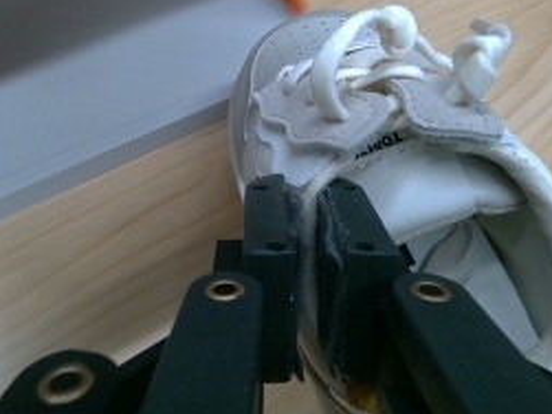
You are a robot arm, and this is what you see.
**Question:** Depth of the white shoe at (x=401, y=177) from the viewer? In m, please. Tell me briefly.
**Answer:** Depth: 0.112 m.

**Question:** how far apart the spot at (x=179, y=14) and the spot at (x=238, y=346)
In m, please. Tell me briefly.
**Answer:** 0.218 m or so.

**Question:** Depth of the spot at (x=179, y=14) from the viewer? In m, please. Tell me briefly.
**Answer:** Approximately 0.240 m.

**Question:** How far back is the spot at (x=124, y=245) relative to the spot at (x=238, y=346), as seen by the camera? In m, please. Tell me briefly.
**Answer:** 0.129 m.

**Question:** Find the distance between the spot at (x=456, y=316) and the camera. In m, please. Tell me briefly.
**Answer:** About 0.068 m from the camera.

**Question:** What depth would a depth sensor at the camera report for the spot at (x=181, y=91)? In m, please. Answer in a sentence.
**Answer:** The depth is 0.217 m.

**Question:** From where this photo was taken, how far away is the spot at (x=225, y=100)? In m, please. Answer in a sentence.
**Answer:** It's about 0.214 m away.

